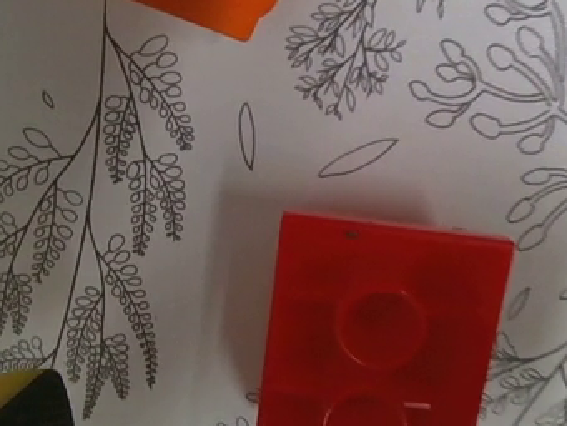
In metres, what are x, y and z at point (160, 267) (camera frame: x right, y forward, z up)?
(-0.021, 0.114, -0.009)

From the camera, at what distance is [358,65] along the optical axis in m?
0.103

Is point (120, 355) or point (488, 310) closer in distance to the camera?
point (488, 310)

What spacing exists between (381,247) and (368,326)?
1.2 centimetres

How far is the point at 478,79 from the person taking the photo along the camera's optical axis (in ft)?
0.338

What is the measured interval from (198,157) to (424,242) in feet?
0.136

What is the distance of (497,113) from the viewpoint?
0.104 meters

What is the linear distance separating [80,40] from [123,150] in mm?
19

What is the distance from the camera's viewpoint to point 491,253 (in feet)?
0.285

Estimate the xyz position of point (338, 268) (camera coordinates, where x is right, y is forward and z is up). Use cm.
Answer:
(0.8, 9.0, -0.8)

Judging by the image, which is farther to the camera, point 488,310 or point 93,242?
point 93,242

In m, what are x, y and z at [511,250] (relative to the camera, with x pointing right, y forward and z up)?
(0.031, 0.087, -0.005)

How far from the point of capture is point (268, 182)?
109mm

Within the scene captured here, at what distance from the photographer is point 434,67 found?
0.103m

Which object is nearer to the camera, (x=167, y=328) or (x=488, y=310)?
(x=488, y=310)

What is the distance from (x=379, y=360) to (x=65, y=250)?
0.057 m

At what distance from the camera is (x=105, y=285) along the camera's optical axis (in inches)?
4.55

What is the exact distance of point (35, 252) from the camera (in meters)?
0.114

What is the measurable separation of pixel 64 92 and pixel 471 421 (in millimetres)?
81

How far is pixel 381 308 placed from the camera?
0.091 m

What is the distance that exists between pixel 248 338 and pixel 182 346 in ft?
0.039
